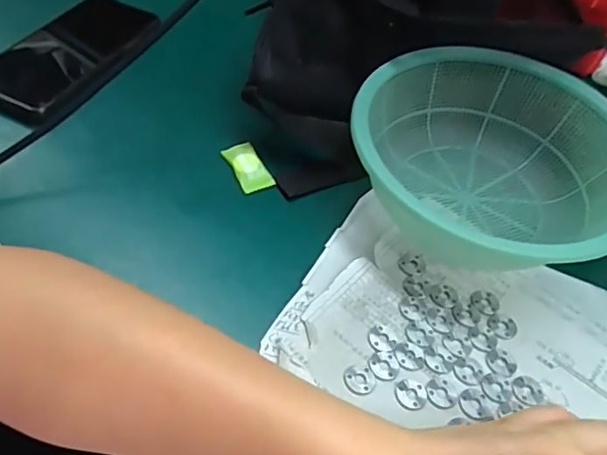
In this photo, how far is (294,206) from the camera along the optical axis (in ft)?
1.223

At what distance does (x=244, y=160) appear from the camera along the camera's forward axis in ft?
1.279

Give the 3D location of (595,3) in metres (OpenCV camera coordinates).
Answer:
(0.245, -0.188, 0.471)

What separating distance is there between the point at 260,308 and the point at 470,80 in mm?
244

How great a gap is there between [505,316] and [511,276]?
0.033 m

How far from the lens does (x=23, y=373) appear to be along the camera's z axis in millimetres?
223

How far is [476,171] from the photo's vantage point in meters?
0.415

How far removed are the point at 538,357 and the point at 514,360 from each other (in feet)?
0.052

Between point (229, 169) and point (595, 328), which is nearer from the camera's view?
point (595, 328)

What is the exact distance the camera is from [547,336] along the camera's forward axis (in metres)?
0.330

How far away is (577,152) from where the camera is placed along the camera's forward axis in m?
0.400

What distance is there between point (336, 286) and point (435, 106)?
0.600 ft

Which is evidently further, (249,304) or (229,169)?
(229,169)

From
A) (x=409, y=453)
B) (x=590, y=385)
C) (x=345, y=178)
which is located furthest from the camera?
(x=345, y=178)

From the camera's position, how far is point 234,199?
1.219 feet

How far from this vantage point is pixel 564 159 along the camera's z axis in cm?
41.0

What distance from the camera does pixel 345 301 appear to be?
0.326 m

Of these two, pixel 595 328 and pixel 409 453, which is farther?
pixel 595 328

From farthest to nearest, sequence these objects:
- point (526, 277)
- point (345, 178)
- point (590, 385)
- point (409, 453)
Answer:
1. point (345, 178)
2. point (526, 277)
3. point (590, 385)
4. point (409, 453)

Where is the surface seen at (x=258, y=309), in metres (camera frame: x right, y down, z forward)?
(-0.028, 0.050, 0.317)

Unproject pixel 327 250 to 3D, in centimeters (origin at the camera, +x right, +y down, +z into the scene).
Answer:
(1.5, 1.5, 34.6)

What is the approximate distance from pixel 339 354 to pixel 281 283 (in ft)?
0.187

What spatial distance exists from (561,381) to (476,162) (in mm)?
178
